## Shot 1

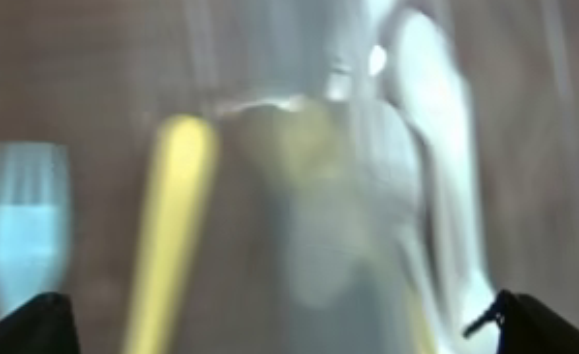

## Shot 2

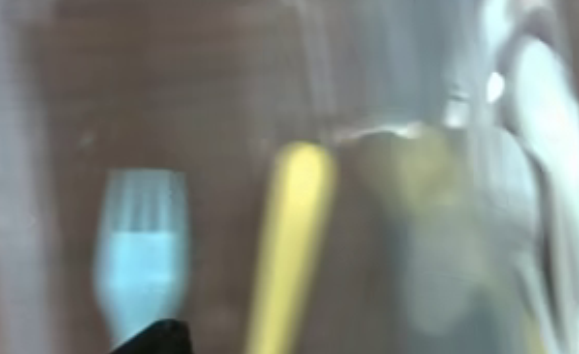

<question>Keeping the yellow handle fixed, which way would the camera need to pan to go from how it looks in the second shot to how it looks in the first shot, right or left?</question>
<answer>Right.</answer>
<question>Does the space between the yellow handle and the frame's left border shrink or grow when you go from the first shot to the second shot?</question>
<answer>Grow.</answer>
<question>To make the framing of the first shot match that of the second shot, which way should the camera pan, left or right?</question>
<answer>Left.</answer>
